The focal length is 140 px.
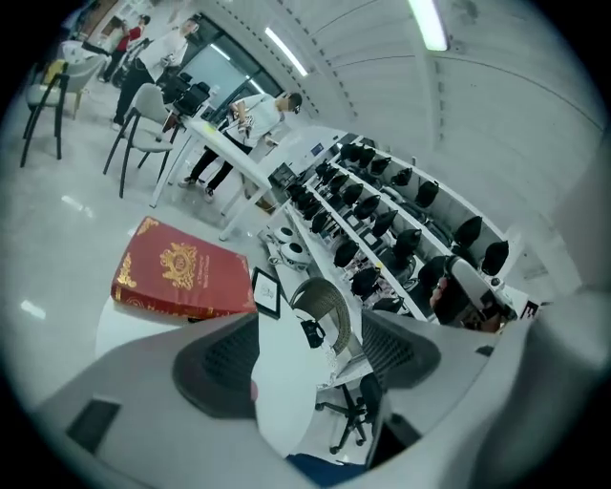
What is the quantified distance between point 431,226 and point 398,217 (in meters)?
0.312

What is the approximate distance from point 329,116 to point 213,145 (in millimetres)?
3802

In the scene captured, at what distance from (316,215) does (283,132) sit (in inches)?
147.04

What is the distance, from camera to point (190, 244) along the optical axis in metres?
0.270

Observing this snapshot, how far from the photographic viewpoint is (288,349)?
34.8cm

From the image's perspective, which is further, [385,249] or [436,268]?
[385,249]

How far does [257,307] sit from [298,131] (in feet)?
16.418

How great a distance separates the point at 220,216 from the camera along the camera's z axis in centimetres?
159.4

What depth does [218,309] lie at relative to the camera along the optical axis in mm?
234

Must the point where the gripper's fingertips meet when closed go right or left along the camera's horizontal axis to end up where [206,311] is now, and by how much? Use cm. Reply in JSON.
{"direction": "left", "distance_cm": 19.4}

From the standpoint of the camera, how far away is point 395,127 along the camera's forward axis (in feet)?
6.026

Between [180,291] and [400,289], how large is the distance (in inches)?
44.57

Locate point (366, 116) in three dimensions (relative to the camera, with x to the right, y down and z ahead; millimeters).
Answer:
(1146, -2507, 2220)

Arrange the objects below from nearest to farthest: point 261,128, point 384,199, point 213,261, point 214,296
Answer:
point 214,296
point 213,261
point 384,199
point 261,128

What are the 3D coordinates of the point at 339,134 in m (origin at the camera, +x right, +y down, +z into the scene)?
(1.106, -3.898, 4.407)

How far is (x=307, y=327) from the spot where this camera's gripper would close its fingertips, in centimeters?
84.7

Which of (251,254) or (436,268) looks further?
(251,254)

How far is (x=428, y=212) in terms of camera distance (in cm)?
135.1

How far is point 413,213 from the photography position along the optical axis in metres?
1.144

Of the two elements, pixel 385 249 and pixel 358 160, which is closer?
pixel 385 249

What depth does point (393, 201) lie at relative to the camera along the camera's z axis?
1.345 metres

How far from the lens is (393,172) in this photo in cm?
132.9

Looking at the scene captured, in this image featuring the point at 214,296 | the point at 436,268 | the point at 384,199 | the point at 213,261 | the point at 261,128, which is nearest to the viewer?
the point at 214,296

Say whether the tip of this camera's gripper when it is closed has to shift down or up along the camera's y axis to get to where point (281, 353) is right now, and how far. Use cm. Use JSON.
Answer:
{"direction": "down", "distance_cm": 23.6}

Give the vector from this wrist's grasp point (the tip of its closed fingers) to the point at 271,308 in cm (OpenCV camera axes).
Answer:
(-11.7, 14.3, 28.9)

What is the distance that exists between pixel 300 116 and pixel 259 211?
11.170 ft

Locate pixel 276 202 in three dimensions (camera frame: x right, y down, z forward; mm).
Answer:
(-737, -918, 3213)
